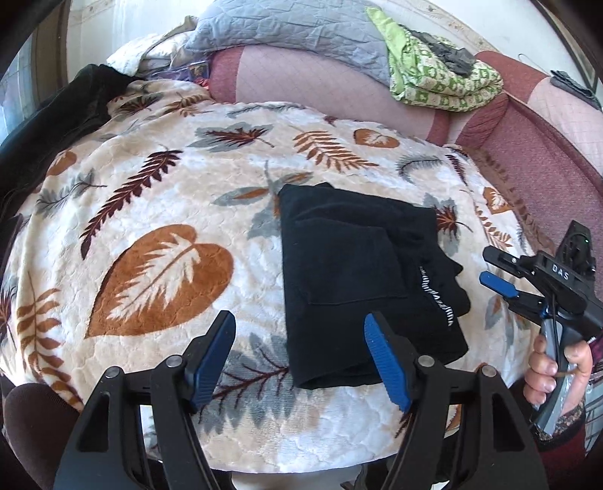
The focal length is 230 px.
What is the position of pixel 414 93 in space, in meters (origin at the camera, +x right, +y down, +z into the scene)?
(0.315, -0.438, 0.468)

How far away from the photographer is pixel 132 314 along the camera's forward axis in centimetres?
15.5

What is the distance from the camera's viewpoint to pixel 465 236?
0.32 m

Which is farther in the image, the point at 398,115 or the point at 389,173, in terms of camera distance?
the point at 398,115

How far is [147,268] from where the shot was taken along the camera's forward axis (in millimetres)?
185

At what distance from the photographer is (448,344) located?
0.17m

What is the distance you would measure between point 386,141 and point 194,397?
0.60 metres

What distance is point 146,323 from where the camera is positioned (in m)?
0.15

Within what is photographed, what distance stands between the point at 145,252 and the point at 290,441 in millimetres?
215

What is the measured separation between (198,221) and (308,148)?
0.815 ft

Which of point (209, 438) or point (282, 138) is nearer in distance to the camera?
point (209, 438)

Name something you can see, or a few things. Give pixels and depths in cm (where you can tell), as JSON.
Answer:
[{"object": "black pants", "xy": [358, 279], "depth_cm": 17.4}, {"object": "grey quilt", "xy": [286, 29]}, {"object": "dark garment", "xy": [56, 124]}, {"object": "leaf-patterned blanket", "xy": [158, 234], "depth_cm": 21.3}, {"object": "folded green blanket", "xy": [445, 87], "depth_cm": 42.4}]

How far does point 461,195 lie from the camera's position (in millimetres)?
377

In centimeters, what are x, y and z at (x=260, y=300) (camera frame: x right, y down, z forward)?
(-3.4, 4.1, 19.3)

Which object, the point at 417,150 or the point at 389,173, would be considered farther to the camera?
the point at 417,150

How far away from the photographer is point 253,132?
0.39 metres

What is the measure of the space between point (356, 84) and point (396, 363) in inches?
27.46

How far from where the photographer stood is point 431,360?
70 mm
